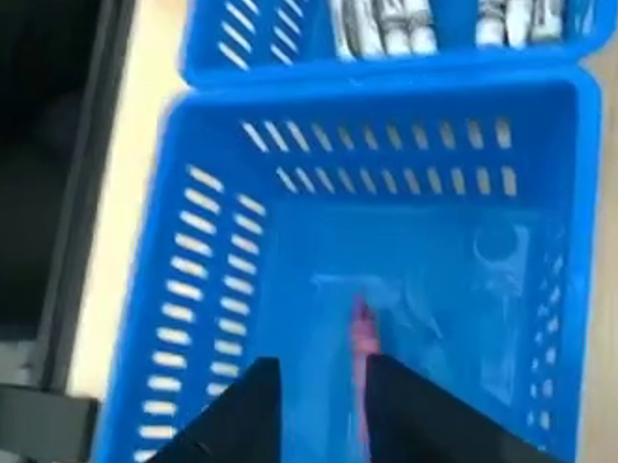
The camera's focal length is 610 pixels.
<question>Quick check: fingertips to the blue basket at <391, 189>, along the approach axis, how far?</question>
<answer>8.9 centimeters.</answer>
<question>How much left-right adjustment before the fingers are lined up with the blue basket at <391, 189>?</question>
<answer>It's 2.6 centimeters to the right.</answer>
